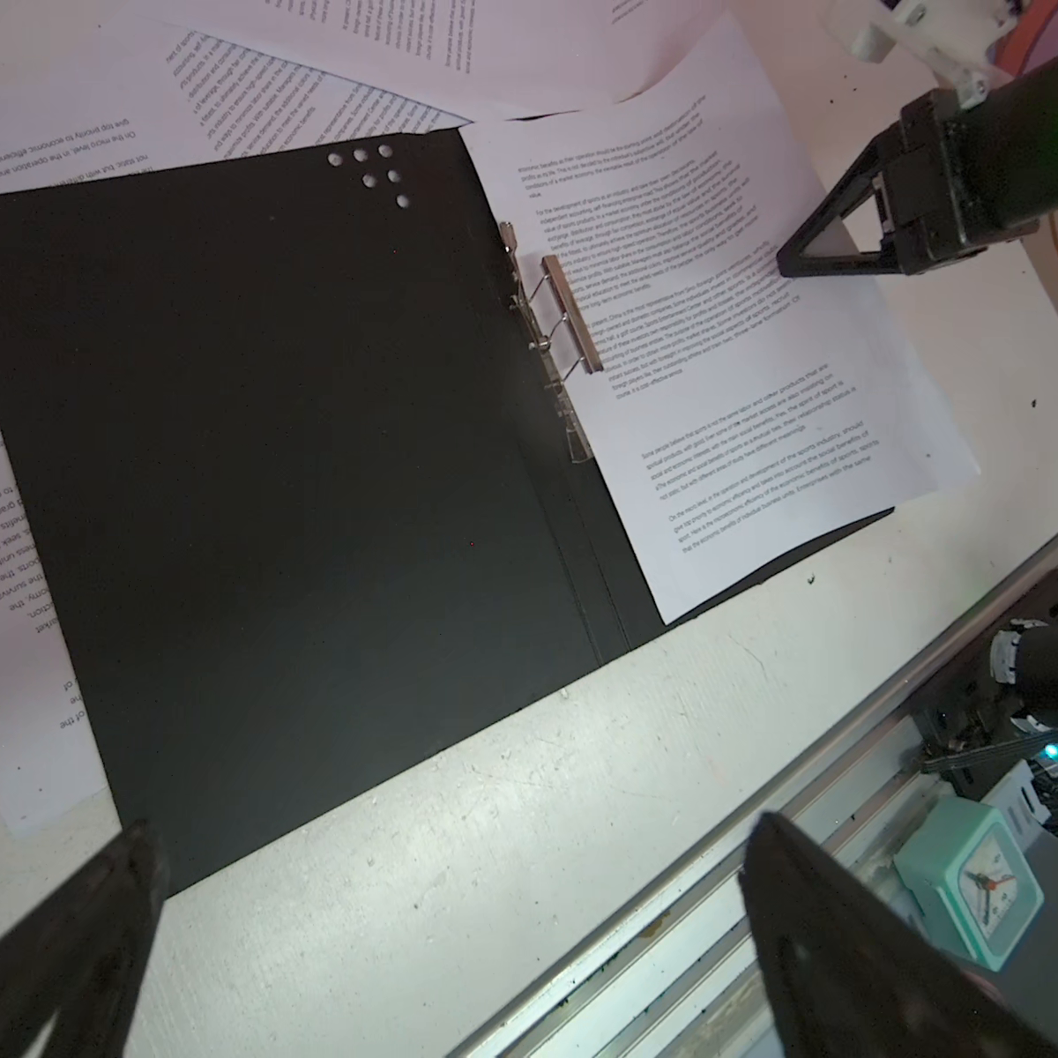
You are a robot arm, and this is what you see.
[request] Exceeds 200 mm in width: the folder at (336, 556)?
(A) Yes
(B) No
[reply] A
[request] Along the viewing direction, how far away is the metal spine clip at (589, 361)?
(A) 202 mm
(B) 332 mm
[reply] B
[request] How far away from the viewer does the folder at (336, 556) sit?
(A) 414 mm
(B) 294 mm
(C) 208 mm
[reply] B
